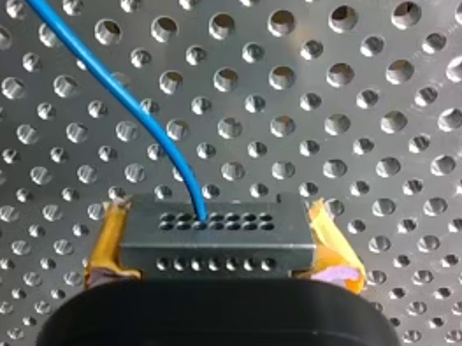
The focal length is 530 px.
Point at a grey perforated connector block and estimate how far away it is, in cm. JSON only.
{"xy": [252, 243], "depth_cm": 11.0}
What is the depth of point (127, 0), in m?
0.181
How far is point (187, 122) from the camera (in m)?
0.202
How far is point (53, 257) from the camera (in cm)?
24.8
